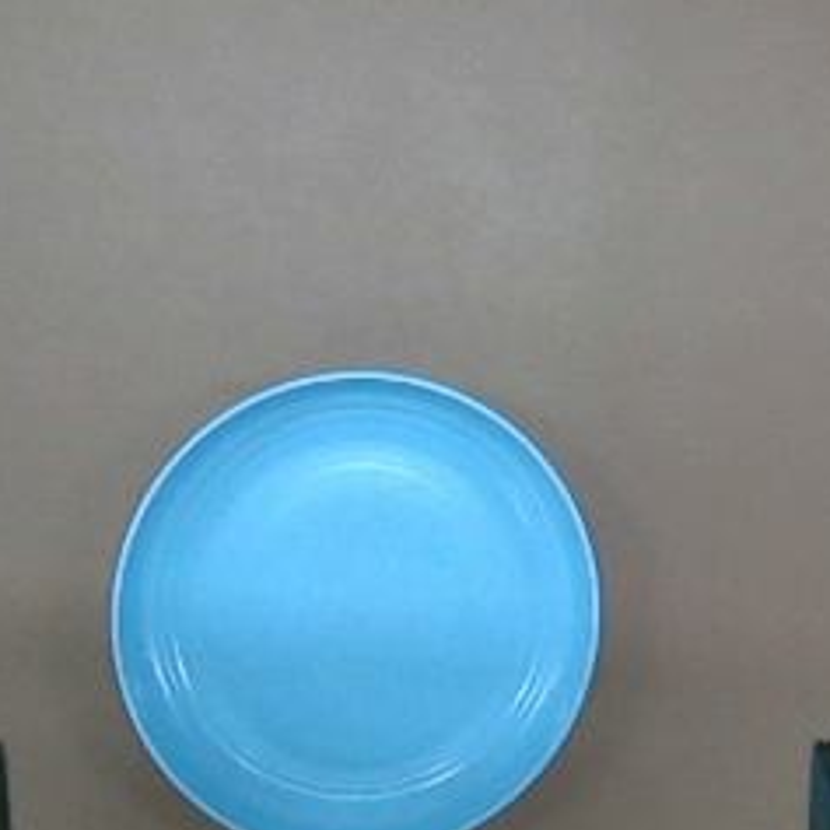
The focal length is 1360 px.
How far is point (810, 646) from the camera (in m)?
0.594
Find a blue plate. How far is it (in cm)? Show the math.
Position in the image: (358, 565)
Opposite edges: (113, 616), (597, 616)
Size in the image = 597 - 113 = 484 px
Real size ~ 19.8 cm
Depth = focal length * real size / size in the image = 1360 * 19.8 / 484 = 55.6 cm
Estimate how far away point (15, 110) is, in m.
0.577
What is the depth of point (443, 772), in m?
0.564
